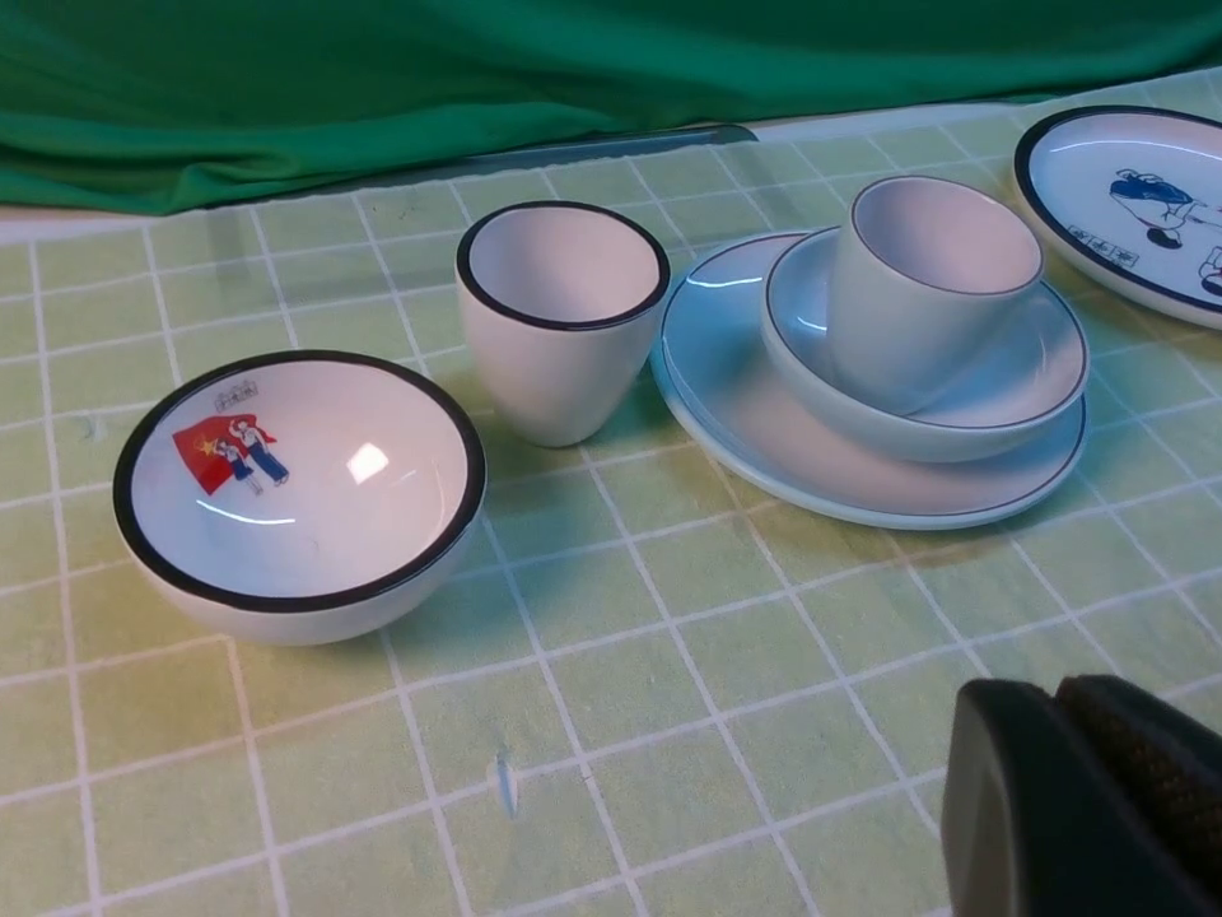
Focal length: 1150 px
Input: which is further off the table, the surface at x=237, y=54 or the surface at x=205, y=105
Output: the surface at x=237, y=54
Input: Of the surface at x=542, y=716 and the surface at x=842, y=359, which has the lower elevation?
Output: the surface at x=542, y=716
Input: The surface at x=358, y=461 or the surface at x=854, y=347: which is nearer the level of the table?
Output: the surface at x=358, y=461
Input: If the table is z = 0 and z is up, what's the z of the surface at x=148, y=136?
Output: 0.022 m
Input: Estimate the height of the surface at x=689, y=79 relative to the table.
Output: 0.029 m
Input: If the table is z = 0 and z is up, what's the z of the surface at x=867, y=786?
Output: 0.000 m
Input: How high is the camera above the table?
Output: 0.320 m
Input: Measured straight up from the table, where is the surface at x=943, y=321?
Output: 0.076 m
